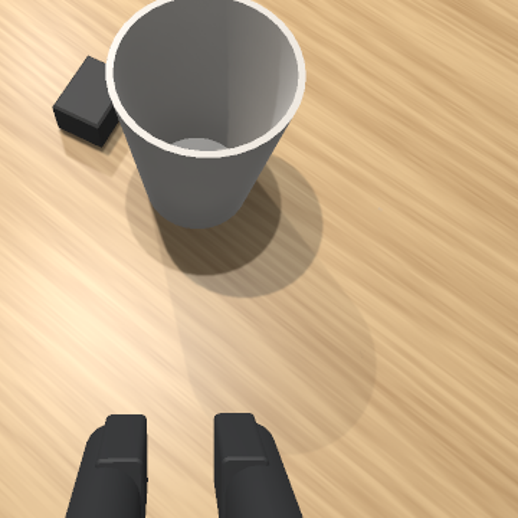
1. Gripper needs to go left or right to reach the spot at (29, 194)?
Left.
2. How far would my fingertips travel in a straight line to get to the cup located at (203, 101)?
~22.1 cm.
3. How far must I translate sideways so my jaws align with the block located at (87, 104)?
Left by 4.6 cm.
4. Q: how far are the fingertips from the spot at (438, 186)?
~26.3 cm.
